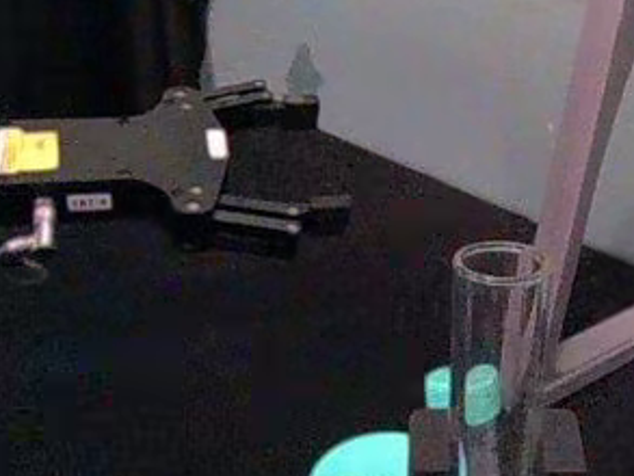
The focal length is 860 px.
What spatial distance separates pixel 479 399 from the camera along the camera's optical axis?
0.138 metres

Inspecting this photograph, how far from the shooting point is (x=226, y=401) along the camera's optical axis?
44.1 cm

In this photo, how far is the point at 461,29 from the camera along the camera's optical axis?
648mm

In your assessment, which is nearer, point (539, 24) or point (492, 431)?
point (492, 431)

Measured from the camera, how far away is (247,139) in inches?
33.28

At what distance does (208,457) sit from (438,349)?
14.1 cm

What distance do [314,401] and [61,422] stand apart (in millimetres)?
119

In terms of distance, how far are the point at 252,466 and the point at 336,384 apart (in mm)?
72

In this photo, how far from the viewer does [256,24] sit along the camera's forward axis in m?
0.917

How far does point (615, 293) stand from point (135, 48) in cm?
66.1

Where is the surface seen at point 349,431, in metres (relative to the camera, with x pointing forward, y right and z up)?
(0.412, 0.017, -0.090)

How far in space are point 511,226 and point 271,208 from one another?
301 millimetres

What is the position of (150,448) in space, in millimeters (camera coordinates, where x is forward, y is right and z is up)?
(411, -73, -95)

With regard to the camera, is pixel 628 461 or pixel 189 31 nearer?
pixel 628 461

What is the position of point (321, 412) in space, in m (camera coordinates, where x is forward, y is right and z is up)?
(0.428, 0.004, -0.084)

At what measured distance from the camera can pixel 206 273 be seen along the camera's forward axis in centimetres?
57.4

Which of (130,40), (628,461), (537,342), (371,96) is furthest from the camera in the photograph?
(130,40)

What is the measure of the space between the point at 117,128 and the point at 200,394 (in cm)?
14.0

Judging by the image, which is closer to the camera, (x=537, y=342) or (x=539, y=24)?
(x=537, y=342)

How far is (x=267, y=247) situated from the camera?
0.378m

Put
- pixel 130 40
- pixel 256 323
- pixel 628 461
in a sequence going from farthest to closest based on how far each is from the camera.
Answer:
pixel 130 40 → pixel 256 323 → pixel 628 461

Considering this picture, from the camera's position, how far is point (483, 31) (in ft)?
2.059

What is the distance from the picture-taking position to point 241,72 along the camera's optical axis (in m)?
0.976
